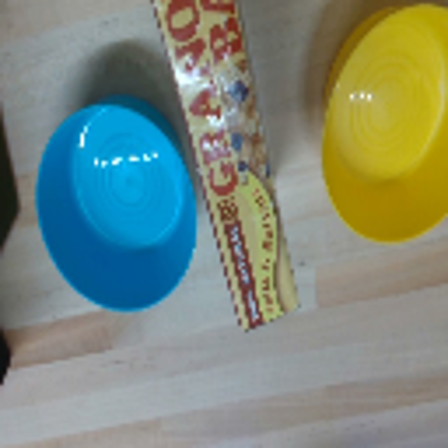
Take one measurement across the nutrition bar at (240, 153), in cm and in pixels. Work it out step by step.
Actual size ≈ 3.2 cm
Opposite edges: (202, 164), (263, 148)
Size in the image = √((263 - 202)² + (164 - 148)²) = 63 px
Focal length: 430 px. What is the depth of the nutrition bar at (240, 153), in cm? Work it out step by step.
Distance from the camera = focal length · actual size / size in the image = 430 · 3.2 / 63 = 21.8 cm
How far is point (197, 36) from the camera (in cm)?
20.6
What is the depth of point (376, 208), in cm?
35.0
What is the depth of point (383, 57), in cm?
33.1
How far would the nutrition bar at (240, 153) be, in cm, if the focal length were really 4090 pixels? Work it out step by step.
Distance from the camera = focal length · actual size / size in the image = 4090 · 3.2 / 63 = 207.7 cm
